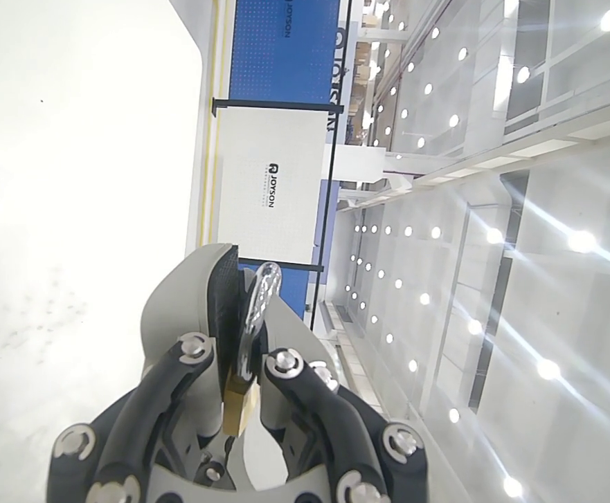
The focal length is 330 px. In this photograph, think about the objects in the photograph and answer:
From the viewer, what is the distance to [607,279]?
5520 millimetres

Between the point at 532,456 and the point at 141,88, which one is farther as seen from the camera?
the point at 532,456

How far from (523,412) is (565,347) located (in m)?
1.36

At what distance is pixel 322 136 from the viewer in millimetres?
3136

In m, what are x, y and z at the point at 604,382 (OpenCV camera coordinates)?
(4.519, 1.966, 5.270)

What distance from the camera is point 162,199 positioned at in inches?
20.08

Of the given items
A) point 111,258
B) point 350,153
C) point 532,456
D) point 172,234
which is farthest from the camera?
point 350,153

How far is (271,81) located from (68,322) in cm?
321.2

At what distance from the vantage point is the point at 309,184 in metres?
3.18

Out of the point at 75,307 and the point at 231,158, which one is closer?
the point at 75,307

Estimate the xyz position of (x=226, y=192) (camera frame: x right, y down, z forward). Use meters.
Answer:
(-0.758, -0.577, 3.206)

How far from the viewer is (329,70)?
10.060 feet

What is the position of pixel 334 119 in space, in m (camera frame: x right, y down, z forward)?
(0.263, -1.206, 3.203)

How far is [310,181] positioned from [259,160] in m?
0.51

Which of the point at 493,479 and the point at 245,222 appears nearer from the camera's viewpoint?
the point at 245,222

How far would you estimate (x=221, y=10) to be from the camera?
116.06 inches

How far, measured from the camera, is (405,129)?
891.7 centimetres

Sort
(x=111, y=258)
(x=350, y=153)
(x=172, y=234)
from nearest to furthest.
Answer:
(x=111, y=258) < (x=172, y=234) < (x=350, y=153)

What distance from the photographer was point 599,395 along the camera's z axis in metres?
5.27

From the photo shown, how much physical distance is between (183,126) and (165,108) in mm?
83

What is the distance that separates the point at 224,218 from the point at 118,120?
115.89 inches

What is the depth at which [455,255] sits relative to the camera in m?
7.84

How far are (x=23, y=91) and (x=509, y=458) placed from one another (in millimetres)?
8172
